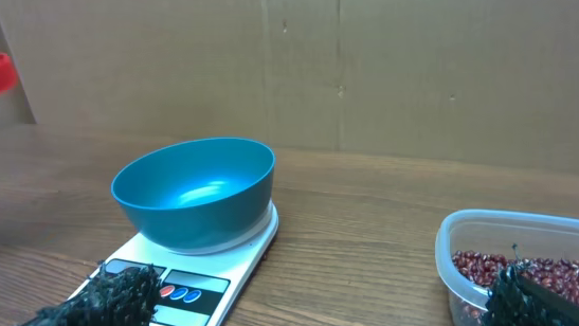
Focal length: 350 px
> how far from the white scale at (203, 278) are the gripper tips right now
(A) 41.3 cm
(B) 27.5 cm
B
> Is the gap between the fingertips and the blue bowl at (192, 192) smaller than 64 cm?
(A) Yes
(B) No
A
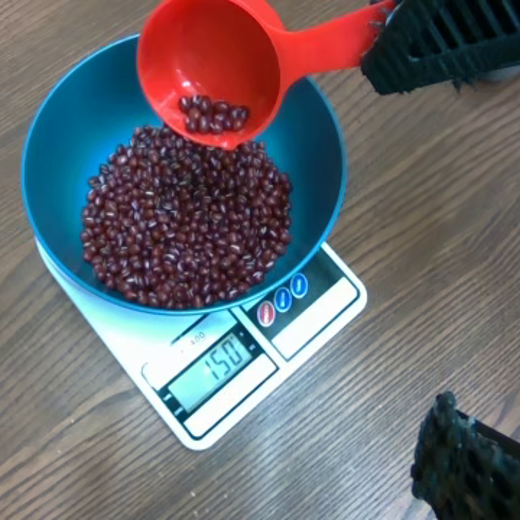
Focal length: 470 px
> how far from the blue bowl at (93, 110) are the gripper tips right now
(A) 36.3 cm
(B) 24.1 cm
B
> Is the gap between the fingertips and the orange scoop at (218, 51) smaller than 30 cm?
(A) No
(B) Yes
B
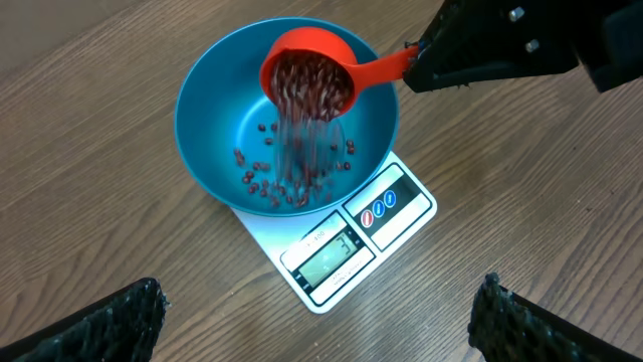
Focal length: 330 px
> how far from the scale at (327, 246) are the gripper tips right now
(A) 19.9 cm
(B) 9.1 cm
A
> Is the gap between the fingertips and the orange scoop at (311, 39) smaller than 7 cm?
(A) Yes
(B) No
B
